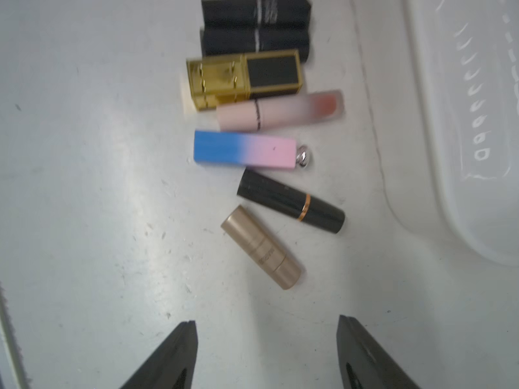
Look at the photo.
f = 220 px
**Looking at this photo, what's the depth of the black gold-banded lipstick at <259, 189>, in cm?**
About 15.6 centimetres from the camera.

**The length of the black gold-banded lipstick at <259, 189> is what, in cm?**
8.0 centimetres, roughly.

